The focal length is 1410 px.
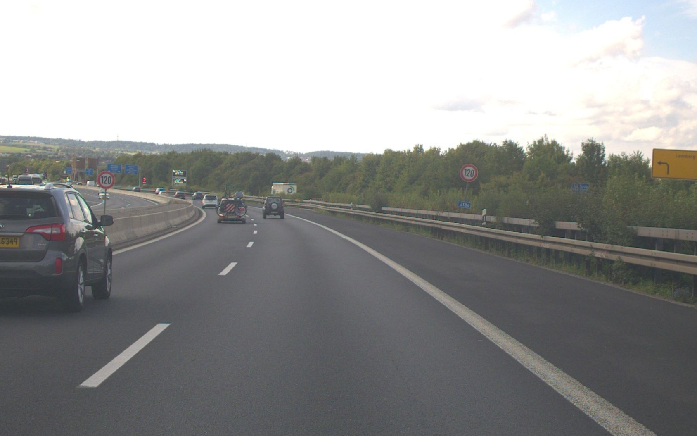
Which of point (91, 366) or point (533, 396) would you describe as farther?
point (91, 366)

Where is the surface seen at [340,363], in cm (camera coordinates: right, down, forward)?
(-8, 139, 1370)

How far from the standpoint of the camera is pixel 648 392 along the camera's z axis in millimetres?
11741

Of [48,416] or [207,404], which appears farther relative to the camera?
[207,404]

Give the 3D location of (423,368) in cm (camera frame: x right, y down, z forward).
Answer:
(70, 139, 1318)

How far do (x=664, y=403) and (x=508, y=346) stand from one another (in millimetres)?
4344

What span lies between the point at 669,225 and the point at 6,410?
1984 cm

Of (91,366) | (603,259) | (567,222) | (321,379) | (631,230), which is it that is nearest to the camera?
(321,379)

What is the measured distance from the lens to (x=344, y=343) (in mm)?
15677

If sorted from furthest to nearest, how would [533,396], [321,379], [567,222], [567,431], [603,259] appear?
[567,222] > [603,259] > [321,379] > [533,396] > [567,431]

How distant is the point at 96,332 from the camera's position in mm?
16282

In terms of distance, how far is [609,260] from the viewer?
31.1 m

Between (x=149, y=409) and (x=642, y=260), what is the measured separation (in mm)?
19068

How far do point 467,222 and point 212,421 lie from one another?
47973 mm

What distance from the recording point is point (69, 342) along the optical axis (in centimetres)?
1525

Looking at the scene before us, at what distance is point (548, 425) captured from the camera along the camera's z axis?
991 centimetres

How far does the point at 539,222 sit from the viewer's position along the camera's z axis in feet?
137

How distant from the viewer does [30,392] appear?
1121 cm

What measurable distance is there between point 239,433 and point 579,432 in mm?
2271

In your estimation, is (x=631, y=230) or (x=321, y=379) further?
(x=631, y=230)

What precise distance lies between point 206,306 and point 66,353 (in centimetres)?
618

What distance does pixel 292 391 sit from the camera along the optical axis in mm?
11495

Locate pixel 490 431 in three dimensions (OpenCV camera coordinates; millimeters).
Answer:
(973, 1453, 9706)
